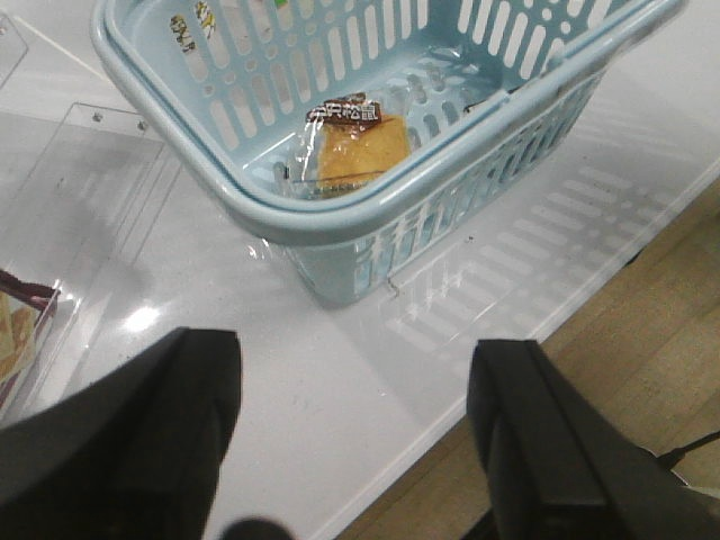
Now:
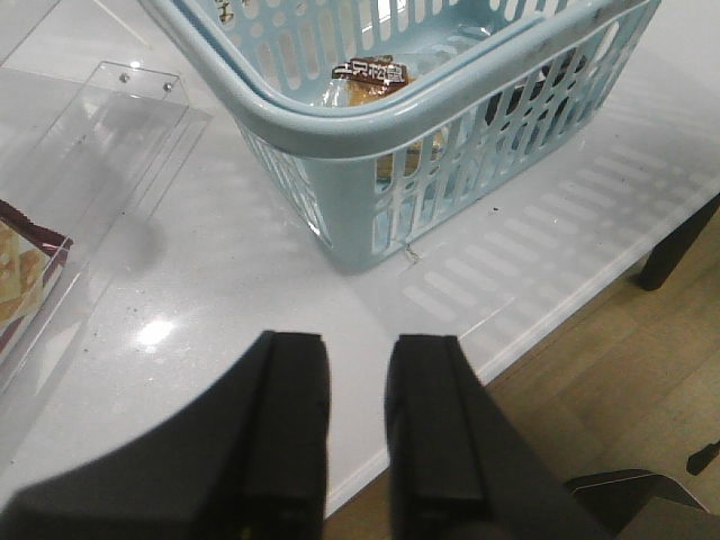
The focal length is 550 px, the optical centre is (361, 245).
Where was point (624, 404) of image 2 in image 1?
[602, 377]
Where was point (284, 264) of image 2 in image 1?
[270, 303]
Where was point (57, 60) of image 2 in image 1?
[28, 95]
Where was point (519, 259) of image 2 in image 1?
[495, 287]
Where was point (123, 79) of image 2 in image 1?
[96, 118]
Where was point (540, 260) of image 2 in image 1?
[515, 287]
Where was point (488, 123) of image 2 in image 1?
hidden
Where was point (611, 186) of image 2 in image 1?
[579, 209]
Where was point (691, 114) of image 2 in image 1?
[654, 131]
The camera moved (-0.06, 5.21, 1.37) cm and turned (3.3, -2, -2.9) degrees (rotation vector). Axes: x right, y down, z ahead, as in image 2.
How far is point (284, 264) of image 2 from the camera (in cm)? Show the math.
In image 1: (270, 303)
Lens distortion: small
Corrected for the turn = (270, 303) rotated by (-3.3, 2, 2.9) degrees = (285, 331)
Disparity in y = 331 - 264 = 67 px
Pixels from centre = 331 - 245 = 86 px
Depth = (focal length * move down - pixels from centre * move ahead) / disparity = (550 * 5.21 - 86 * 1.37) / 67 = (2865.5 - 117.82) / 67 = 2747.68 / 67 = 41.0 cm
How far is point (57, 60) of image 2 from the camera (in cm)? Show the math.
In image 1: (28, 95)
Lens distortion: small
Corrected for the turn = (28, 95) rotated by (-3.3, 2, 2.9) degrees = (65, 116)
Disparity in y = 116 - 60 = 56 px
Pixels from centre = 116 - 245 = -129 px
Depth = (focal length * move down - pixels from centre * move ahead) / disparity = (550 * 5.21 - (-129) * 1.37) / 56 = (2865.5 - (-176.73)) / 56 = 3042.23 / 56 = 54.3 cm
